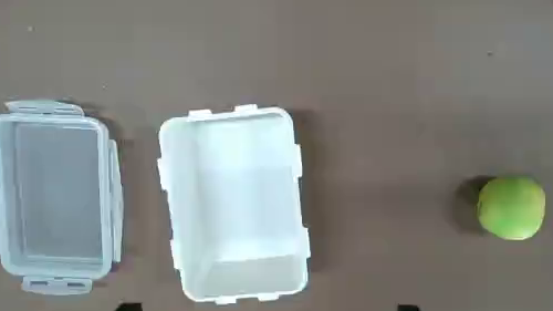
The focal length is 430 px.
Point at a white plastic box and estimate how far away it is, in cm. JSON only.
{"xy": [51, 201], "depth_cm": 59.8}
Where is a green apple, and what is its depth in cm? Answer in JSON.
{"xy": [512, 201], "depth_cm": 52.4}
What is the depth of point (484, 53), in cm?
55.7
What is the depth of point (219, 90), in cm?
56.9
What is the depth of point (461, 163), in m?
0.582
